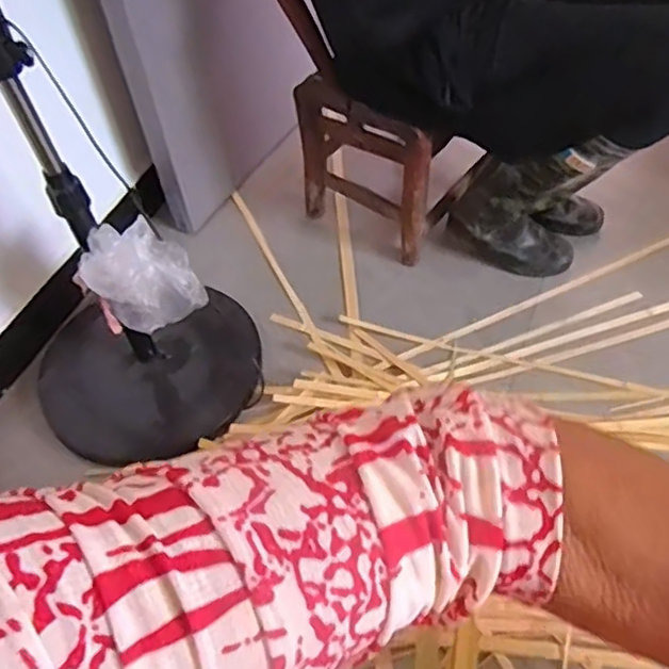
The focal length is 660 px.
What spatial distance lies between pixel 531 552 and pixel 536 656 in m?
0.729

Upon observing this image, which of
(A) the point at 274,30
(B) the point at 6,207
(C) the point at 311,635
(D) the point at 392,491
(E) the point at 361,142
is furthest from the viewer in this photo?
(A) the point at 274,30

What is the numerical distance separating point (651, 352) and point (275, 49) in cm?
92.2

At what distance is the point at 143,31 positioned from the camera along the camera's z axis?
1.108m

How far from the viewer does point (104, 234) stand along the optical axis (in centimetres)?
89.4

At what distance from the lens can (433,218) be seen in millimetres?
1283

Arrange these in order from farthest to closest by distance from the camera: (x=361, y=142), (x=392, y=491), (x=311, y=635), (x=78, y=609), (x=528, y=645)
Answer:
1. (x=361, y=142)
2. (x=528, y=645)
3. (x=392, y=491)
4. (x=311, y=635)
5. (x=78, y=609)

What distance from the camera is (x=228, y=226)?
1382 mm

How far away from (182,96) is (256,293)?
0.418m

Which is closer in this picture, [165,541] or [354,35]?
[165,541]

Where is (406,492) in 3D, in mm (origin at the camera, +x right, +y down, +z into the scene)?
(23, 50, 210)

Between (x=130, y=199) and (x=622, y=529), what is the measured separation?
1257 millimetres

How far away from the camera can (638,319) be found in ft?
3.811

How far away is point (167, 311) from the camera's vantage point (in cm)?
97.5

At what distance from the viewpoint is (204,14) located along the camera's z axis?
117.2 centimetres

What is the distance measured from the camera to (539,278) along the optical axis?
47.78 inches

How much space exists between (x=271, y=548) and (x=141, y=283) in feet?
2.457

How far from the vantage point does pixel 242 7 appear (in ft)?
4.026

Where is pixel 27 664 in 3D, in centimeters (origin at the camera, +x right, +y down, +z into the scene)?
(-6.9, 7.4, 14.9)

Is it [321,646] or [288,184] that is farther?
[288,184]

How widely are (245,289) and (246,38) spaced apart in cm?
49.3

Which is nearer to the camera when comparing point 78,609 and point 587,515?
point 78,609

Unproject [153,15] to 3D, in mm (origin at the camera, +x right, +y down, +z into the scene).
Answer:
(-300, -530, 1102)
